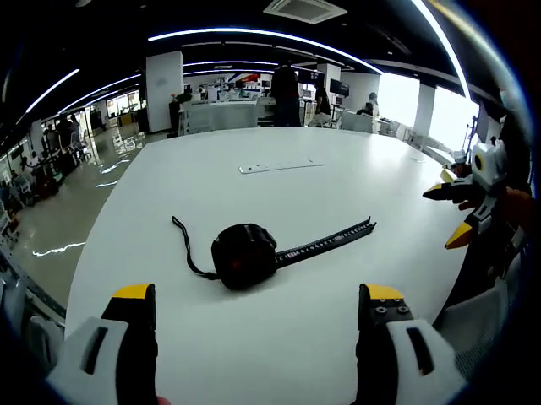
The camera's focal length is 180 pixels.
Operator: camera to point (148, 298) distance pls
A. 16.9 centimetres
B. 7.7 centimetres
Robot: B
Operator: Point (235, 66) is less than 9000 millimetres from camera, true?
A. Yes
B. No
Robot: A
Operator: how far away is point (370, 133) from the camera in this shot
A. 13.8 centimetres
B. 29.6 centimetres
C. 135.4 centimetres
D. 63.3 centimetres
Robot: C
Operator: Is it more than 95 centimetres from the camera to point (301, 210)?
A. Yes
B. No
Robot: B
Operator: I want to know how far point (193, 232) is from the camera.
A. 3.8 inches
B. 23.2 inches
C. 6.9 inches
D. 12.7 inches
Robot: D
